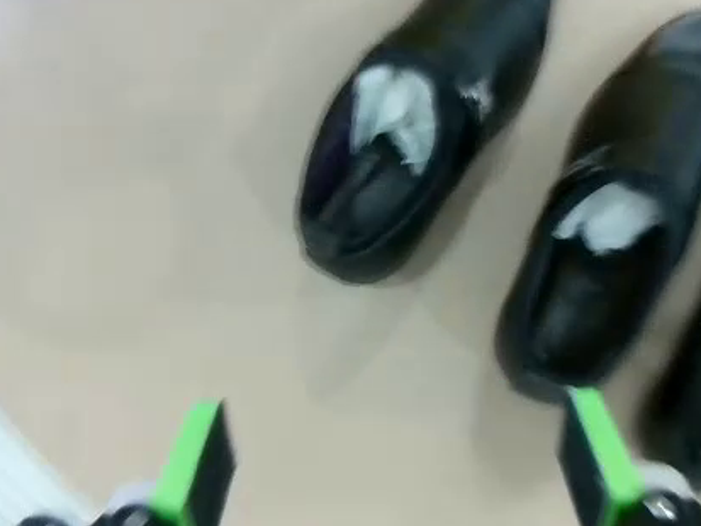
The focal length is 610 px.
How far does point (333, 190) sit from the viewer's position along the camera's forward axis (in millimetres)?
316

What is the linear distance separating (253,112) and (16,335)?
28.0cm

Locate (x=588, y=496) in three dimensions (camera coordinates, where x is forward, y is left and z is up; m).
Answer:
(0.107, -0.045, -0.046)

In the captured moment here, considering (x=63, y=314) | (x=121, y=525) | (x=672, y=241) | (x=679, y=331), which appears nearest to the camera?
(x=121, y=525)

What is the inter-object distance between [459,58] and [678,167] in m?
0.131

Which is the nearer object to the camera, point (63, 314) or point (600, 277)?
point (600, 277)

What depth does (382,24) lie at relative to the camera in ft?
1.348

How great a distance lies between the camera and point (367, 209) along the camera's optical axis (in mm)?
316

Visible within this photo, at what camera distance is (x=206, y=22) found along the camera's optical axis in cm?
44.6

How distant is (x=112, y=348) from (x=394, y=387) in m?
0.218

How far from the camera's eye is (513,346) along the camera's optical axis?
0.307m

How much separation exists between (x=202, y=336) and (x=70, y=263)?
0.135 metres

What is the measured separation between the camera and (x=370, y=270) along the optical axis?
1.127 feet

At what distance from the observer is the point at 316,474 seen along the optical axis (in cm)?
40.4

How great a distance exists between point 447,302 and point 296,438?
13.8 centimetres

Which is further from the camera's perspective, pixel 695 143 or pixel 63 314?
pixel 63 314

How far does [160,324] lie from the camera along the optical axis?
1.439 ft

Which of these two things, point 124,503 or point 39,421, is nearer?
point 124,503

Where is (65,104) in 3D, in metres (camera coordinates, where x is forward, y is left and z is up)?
(0.476, 0.245, 0.132)

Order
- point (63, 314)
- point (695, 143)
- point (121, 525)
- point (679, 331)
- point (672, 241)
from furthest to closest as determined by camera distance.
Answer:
point (63, 314) → point (679, 331) → point (695, 143) → point (672, 241) → point (121, 525)

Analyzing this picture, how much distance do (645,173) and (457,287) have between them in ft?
0.482

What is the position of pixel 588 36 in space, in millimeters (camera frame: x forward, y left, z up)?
(374, -159, 152)

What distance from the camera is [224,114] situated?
43.6cm
